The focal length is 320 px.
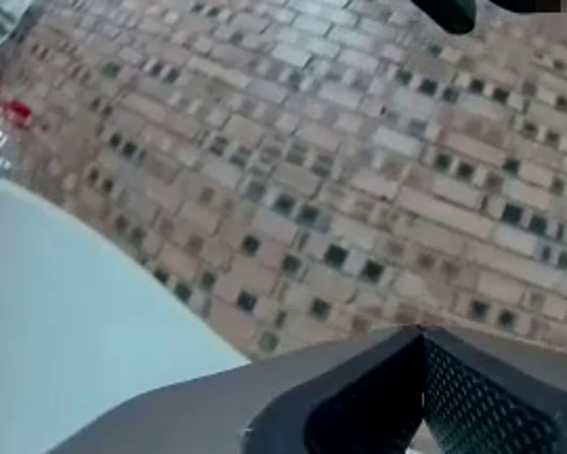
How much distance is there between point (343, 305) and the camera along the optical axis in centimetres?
69.5

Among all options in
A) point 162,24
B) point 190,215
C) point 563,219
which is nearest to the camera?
point 563,219

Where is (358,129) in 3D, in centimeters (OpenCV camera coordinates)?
(16.8, -23.1, 72.0)

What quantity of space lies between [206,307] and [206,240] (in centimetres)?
15.4

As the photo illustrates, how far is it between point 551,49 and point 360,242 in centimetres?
77.5

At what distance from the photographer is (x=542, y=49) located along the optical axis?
581 millimetres

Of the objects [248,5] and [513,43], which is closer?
[513,43]

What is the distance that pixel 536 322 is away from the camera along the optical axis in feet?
1.833

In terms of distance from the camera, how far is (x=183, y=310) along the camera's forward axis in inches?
31.18

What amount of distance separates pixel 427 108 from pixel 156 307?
0.806 metres

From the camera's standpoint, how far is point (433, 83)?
2.208ft

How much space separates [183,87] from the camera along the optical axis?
877mm

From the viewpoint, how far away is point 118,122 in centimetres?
93.0

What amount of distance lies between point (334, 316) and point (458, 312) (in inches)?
10.57

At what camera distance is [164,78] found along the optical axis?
2.956 feet

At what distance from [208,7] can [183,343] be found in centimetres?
93.7

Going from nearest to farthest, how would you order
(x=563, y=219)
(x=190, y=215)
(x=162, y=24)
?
(x=563, y=219) < (x=190, y=215) < (x=162, y=24)

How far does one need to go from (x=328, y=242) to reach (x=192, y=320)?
0.365 meters

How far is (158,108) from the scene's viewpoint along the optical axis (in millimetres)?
892

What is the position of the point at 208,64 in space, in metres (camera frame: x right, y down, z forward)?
(-0.235, -0.443, 0.865)

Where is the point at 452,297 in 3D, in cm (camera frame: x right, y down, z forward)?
(34.8, 16.7, 62.3)

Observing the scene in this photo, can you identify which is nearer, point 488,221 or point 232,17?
point 488,221

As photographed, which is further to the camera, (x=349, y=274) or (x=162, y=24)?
(x=162, y=24)
